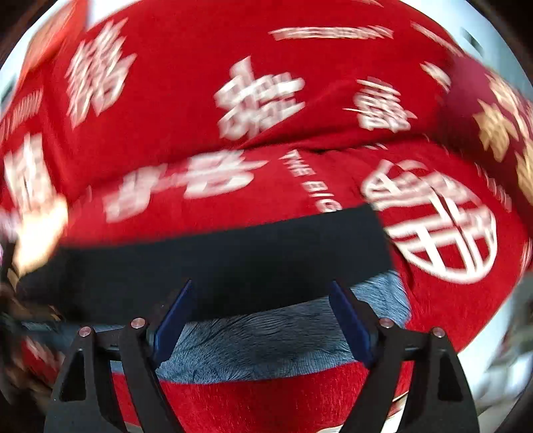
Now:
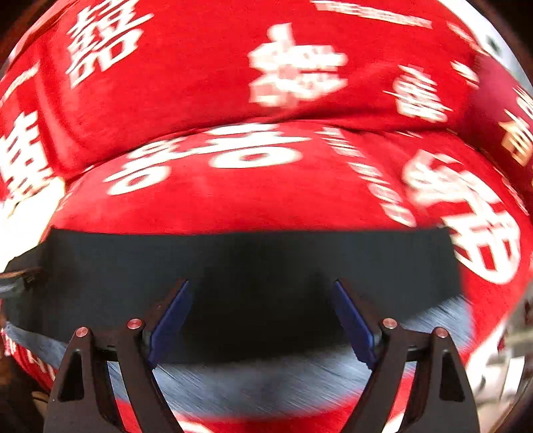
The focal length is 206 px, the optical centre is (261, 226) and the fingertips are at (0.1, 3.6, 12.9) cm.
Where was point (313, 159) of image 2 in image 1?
[268, 181]
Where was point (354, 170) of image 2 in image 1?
[305, 188]
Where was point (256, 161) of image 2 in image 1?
[220, 187]
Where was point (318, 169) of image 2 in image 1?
[270, 190]
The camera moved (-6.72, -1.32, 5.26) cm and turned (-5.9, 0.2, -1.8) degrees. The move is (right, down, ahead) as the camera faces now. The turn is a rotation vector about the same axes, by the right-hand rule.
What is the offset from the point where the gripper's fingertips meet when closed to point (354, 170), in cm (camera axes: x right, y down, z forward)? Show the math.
In image 1: (305, 188)
Lens distortion: too large to triangulate
Depth: about 29.7 cm
Right of the camera: about 14.8 cm
Down from the camera: about -9.0 cm
From the fingertips = (right, down, depth) - fingertips = (14.8, -9.0, 29.7) - (0.1, 3.6, 12.9) = (14.7, -12.6, 16.8) cm
Between the fingers? no
